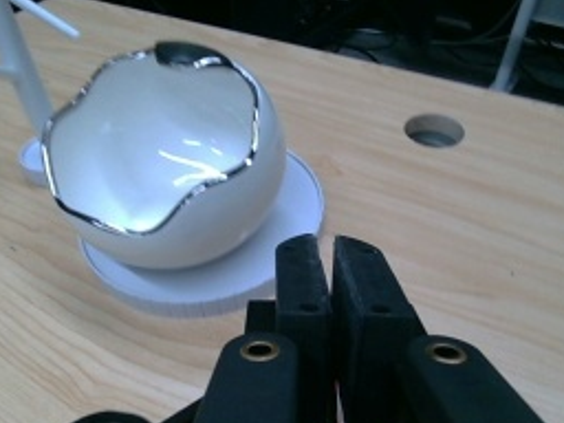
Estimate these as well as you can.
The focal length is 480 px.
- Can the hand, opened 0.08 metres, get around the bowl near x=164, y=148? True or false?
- false
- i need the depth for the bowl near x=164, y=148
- Somewhere near 31.5 centimetres.
